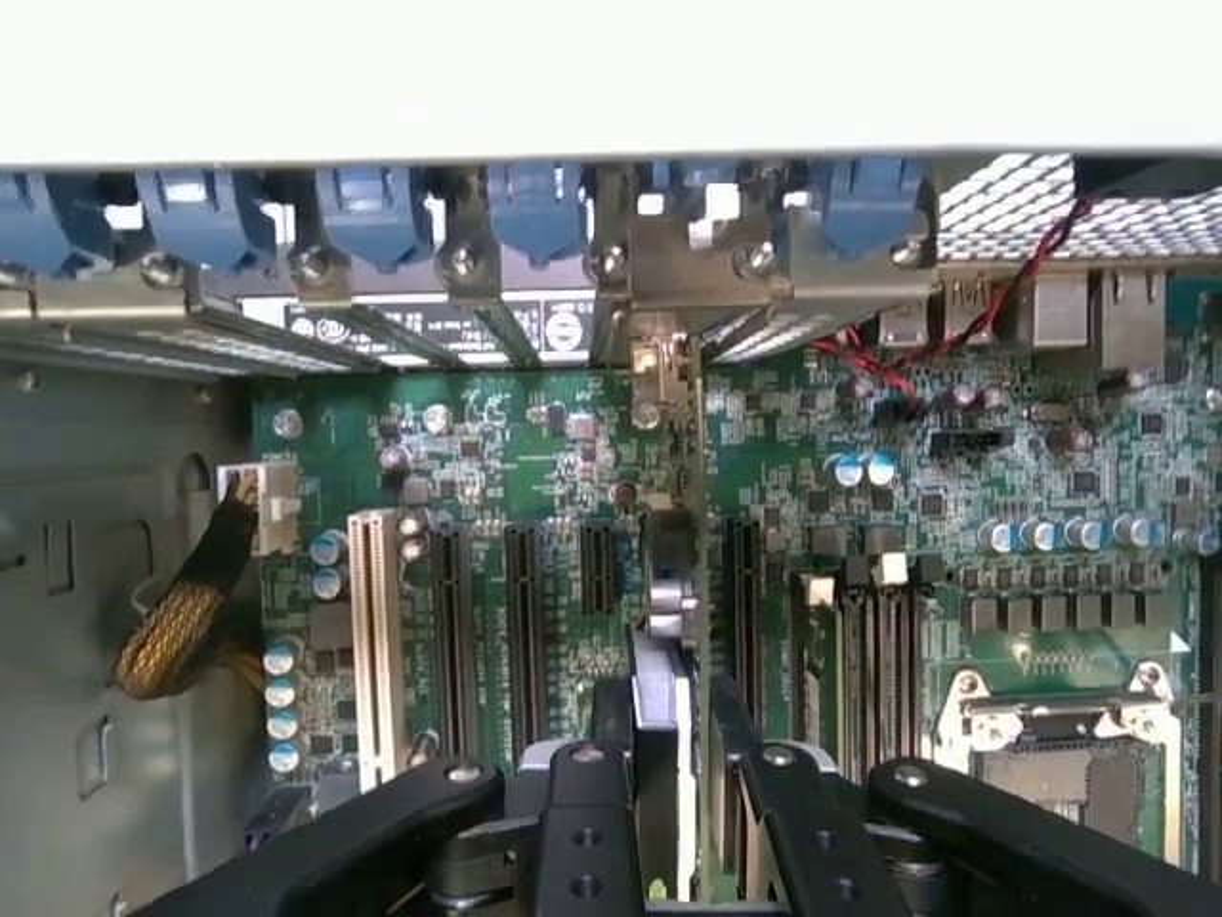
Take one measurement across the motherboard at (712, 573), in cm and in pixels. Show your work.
Real size: about 27.4 cm
Edges: (260, 573), (1200, 573)
Apparent size = 1200 - 260 = 940 px
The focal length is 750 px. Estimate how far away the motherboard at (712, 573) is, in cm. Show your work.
Distance from the camera = focal length * real size / apparent size = 750 * 27.4 / 940 = 21.9 cm
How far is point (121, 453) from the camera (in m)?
0.16
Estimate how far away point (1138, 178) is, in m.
0.08
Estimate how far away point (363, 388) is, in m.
0.21
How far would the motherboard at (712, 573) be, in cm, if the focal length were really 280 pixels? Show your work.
Distance from the camera = focal length * real size / apparent size = 280 * 27.4 / 940 = 8.2 cm
